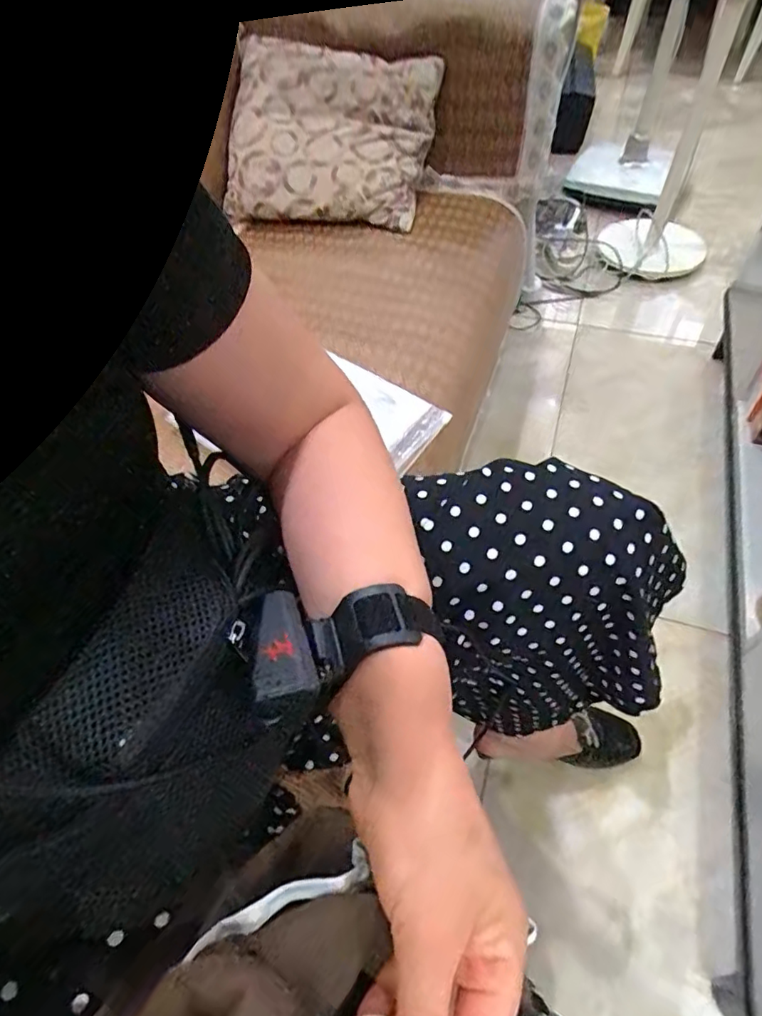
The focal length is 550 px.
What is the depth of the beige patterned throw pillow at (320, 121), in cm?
100.4
